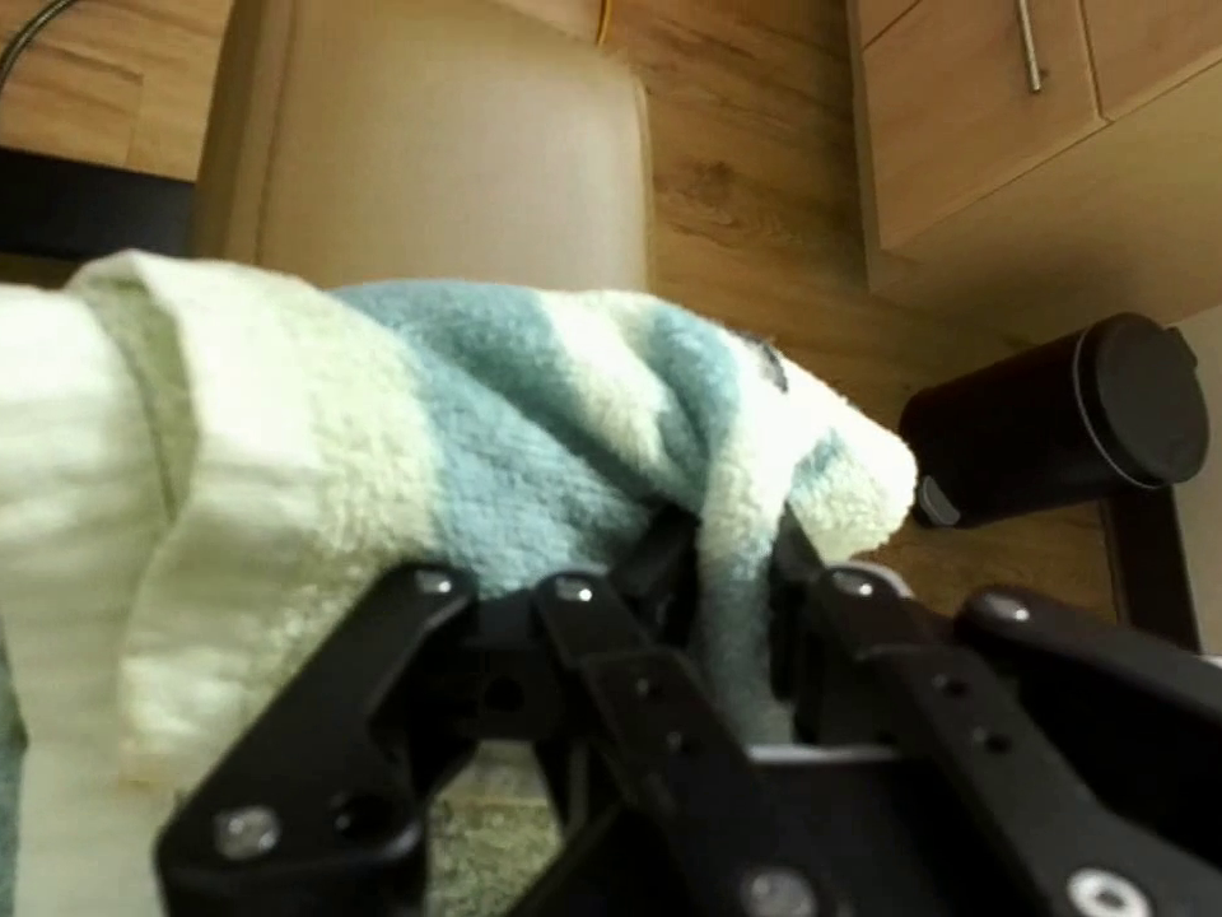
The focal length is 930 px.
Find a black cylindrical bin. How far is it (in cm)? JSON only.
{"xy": [1074, 422], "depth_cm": 105.7}
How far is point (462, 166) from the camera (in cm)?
20.9
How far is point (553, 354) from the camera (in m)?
0.15
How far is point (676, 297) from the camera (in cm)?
114.6
